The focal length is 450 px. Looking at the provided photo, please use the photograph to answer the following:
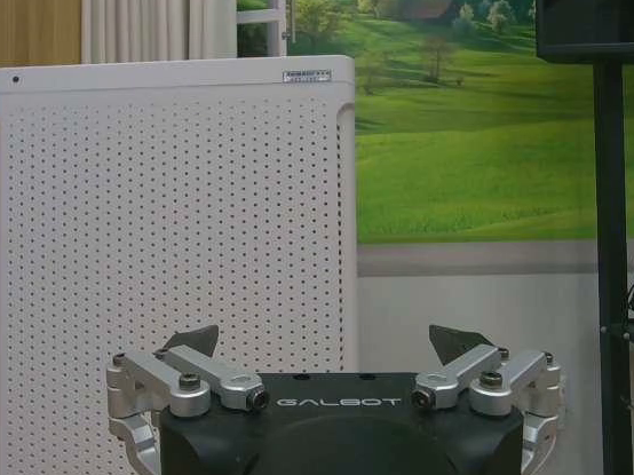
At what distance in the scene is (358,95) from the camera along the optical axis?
3.811 feet

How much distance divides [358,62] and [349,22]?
0.118 m

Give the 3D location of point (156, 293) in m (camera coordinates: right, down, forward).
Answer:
(-0.235, 0.082, 0.652)

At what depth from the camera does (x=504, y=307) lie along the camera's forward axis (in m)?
1.161

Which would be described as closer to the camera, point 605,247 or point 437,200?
point 605,247

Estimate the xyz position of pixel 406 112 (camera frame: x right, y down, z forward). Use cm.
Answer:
(23.2, -32.2, 116.9)

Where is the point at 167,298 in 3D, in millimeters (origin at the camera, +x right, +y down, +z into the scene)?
(-218, 89, 651)

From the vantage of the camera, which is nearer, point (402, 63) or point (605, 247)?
point (605, 247)

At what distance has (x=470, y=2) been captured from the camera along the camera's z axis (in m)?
1.161

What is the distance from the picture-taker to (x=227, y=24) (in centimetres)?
107.4

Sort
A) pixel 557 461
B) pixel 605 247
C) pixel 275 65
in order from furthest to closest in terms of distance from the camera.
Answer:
pixel 557 461 → pixel 605 247 → pixel 275 65

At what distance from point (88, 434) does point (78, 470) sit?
2.22 inches

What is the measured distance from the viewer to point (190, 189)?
2.137 feet

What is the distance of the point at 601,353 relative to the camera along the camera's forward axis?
103.3 centimetres

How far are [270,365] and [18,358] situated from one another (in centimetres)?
37.9

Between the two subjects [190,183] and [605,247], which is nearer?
[190,183]

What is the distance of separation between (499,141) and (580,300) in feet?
1.476

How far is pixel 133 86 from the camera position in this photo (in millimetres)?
653

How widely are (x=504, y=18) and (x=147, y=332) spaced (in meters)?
1.129

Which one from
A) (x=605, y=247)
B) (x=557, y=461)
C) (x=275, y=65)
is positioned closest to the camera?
(x=275, y=65)

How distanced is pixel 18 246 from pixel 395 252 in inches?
32.59

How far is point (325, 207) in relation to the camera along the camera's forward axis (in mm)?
647

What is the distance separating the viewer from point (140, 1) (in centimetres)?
104.7
